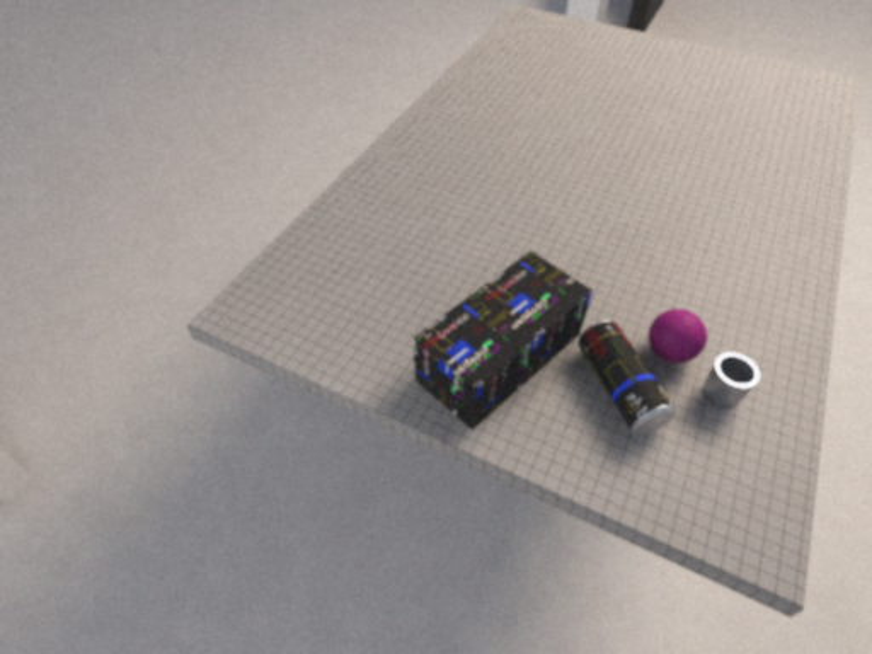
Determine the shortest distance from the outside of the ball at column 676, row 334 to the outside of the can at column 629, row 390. 2.8cm.
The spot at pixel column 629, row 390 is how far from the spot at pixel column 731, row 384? 11.4cm.
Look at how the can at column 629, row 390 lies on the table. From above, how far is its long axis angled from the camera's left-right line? 71 deg.
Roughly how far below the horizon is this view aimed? 50 deg.
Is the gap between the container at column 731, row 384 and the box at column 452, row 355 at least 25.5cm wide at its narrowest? No.
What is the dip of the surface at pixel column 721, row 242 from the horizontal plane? 0 deg.
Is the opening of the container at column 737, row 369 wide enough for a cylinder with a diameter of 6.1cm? No.
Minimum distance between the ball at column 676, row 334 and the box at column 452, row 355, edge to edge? 7.8cm.
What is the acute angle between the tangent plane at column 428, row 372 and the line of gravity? 0 deg.
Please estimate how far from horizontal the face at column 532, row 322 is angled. 0 deg.
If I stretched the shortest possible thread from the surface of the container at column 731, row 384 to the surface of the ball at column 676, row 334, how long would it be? 2.1cm.
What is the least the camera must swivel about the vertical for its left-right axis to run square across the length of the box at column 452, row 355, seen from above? 45 deg.
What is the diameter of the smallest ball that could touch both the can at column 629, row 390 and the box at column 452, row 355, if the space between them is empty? 1.2cm.
